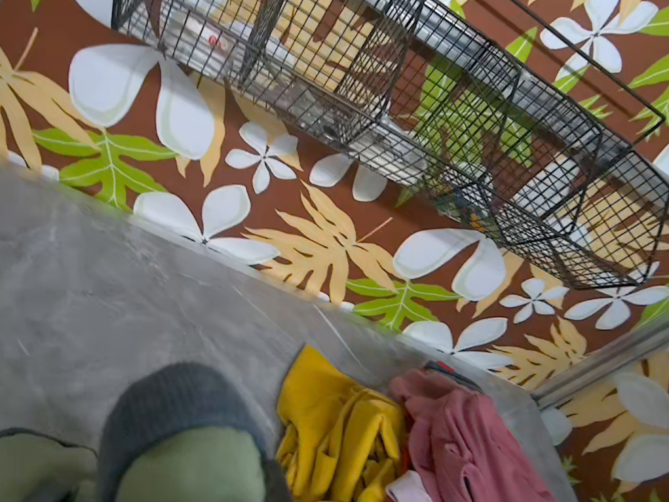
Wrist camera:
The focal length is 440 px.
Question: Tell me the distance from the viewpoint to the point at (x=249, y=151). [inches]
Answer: 22.4 inches

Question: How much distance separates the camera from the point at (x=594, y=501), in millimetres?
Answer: 855 millimetres

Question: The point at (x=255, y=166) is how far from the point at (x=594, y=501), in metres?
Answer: 0.784 metres

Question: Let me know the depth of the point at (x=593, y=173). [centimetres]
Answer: 61.3 centimetres

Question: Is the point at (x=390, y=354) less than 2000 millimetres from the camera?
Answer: Yep

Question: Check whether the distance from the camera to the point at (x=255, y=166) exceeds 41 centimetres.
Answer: Yep

